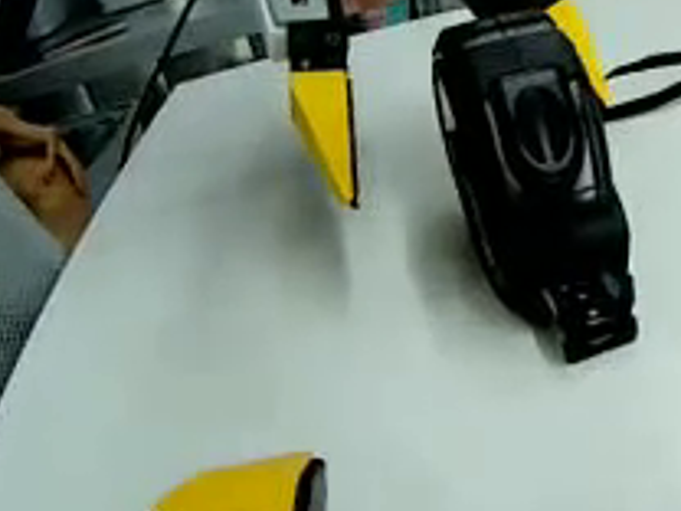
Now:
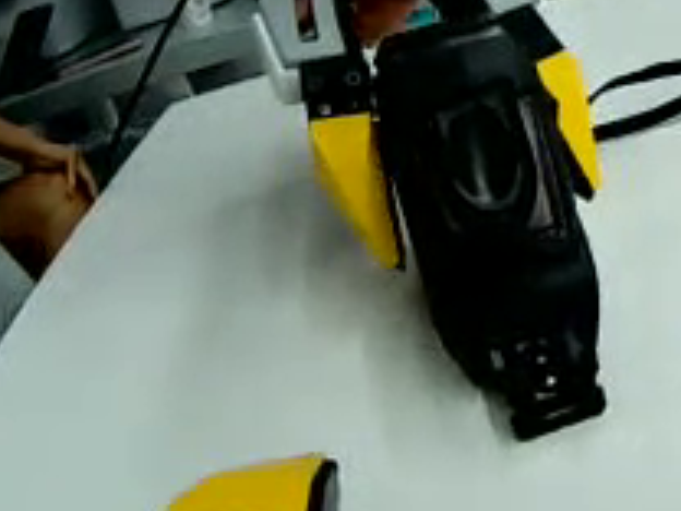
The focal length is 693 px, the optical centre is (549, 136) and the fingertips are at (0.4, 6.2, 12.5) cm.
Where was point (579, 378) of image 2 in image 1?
[616, 310]
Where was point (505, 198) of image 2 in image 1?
[561, 163]
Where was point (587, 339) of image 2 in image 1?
[623, 278]
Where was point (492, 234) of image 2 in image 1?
[543, 192]
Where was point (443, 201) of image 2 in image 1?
[507, 165]
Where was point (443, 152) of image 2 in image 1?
[510, 124]
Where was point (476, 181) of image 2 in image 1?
[543, 149]
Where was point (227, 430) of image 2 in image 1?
[254, 401]
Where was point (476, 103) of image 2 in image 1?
[536, 84]
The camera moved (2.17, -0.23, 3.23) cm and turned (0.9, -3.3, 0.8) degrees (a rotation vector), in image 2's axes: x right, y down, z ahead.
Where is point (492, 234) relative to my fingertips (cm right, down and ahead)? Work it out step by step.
Match in image 1: (543, 192)
Lens distortion: small
With the camera's turn undone = (543, 192) rotated by (-0.9, 3.3, -0.8) degrees = (584, 203)
Disparity in x = 584 − 492 = 92 px
Pixels from centre = 584 − 549 = 35 px
Depth = (focal length × move right − pixels from centre × move ahead) / disparity = (693 × 2.17 − 35 × 3.23) / 92 = (1503.81 − 113.05) / 92 = 1390.76 / 92 = 15.1 cm
Right of the camera = (x − centre x) × depth / focal length = (492 − 549) × 15.1 / 693 = -1.2 cm
Down from the camera = (y − centre y) × depth / focal length = (234 − 136) × 15.1 / 693 = 2.1 cm
Offset = (right, down, depth) − fingertips = (-1.2, 2.1, 15.1) − (0.4, 6.2, 12.5) = (-1.6, -4.1, 2.6) cm
Between the fingers? no
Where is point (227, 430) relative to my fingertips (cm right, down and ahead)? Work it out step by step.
Match in image 1: (254, 401)
Lens distortion: too large to triangulate
Depth by eye ≈ 16.9 cm
Right of the camera ≈ -9.1 cm
Down from the camera ≈ 8.4 cm
Offset = (right, down, depth) − fingertips = (-9.1, 8.4, 16.9) − (0.4, 6.2, 12.5) = (-9.5, 2.2, 4.4) cm
Between the fingers? no
